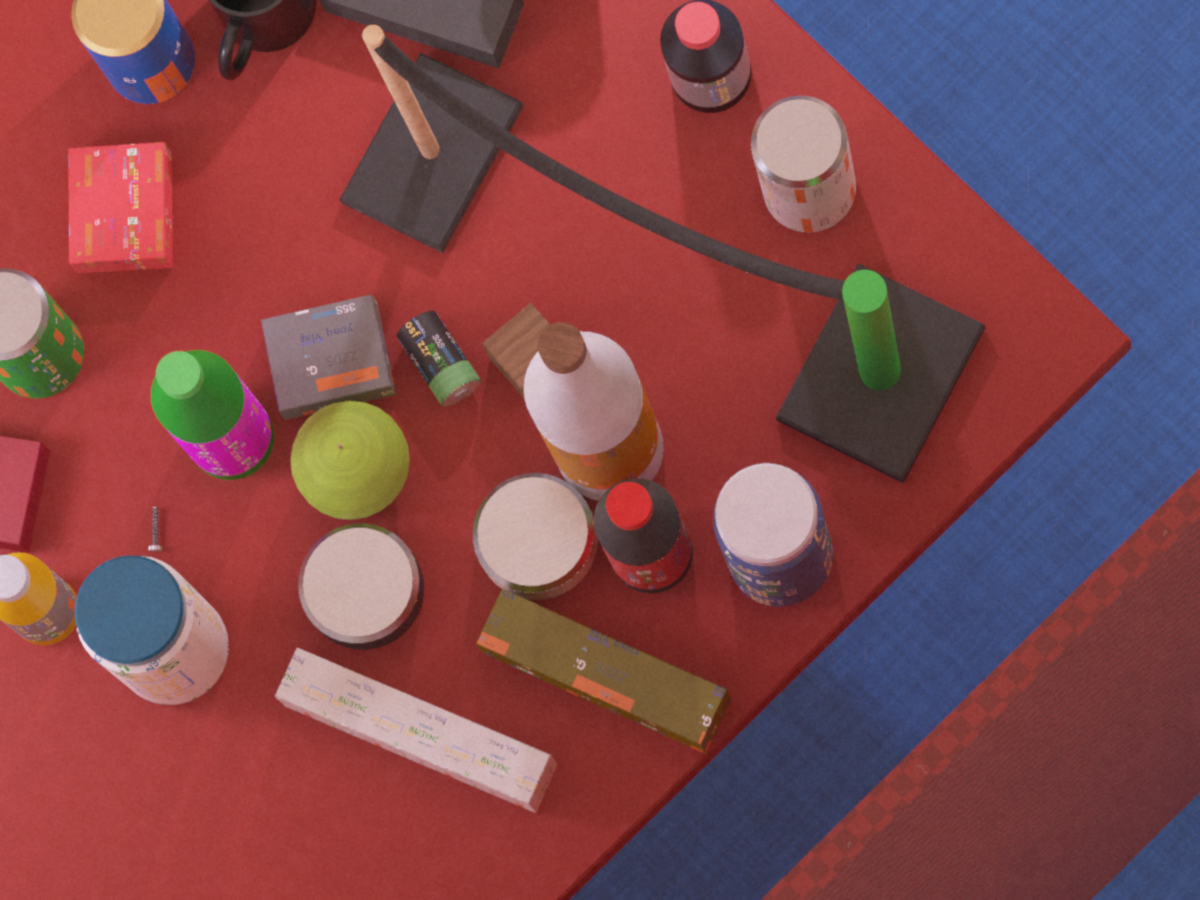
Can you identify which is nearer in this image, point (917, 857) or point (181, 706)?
point (917, 857)

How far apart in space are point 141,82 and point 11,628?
40.2cm

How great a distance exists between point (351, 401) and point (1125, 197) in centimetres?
101.4

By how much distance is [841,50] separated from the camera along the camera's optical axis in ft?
13.170

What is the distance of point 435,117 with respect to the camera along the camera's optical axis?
3259mm

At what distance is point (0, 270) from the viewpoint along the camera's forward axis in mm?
3157

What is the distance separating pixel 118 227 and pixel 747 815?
0.909 meters

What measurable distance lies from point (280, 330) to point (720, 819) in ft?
2.727

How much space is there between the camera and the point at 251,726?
125.57 inches

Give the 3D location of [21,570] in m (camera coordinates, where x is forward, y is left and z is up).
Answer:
(3.101, 0.394, -0.082)

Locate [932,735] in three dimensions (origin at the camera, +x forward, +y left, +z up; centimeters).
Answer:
(260.9, -19.1, -16.4)

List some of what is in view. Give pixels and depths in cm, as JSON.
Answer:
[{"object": "can", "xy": [804, 163], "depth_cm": 311.0}]

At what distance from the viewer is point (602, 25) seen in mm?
3276

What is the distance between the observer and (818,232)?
10.580 ft

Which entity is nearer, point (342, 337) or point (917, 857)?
point (917, 857)

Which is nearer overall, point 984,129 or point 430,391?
point 430,391

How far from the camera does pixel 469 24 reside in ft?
10.666

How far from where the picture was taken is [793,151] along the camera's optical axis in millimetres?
3113
